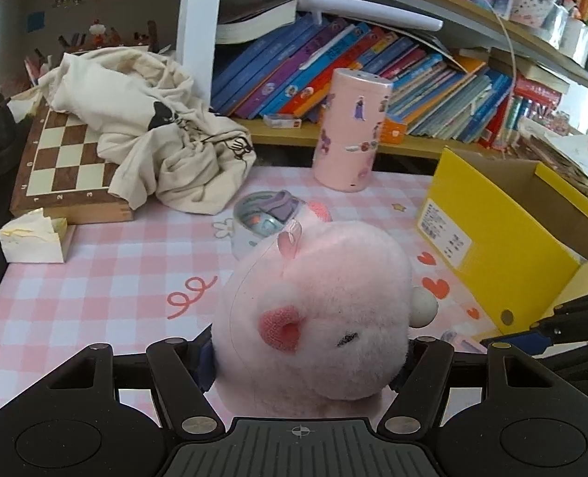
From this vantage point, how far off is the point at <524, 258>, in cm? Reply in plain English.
The estimated depth of the point at <524, 258> from the camera is 28.4 centimetres.

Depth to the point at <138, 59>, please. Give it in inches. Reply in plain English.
The range from the camera to the point at <138, 59> is 14.3 inches.

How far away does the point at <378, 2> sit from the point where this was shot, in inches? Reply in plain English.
From where the picture was taken, the point at <378, 2> is about 21.6 inches away.

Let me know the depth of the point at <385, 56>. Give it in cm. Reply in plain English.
From the lens, the point at <385, 56> is about 53.3 centimetres away.

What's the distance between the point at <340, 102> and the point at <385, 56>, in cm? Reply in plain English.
A straight line from the point at <340, 102> to the point at <385, 56> would be 20.8 centimetres long.

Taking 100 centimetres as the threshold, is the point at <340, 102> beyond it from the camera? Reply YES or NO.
NO

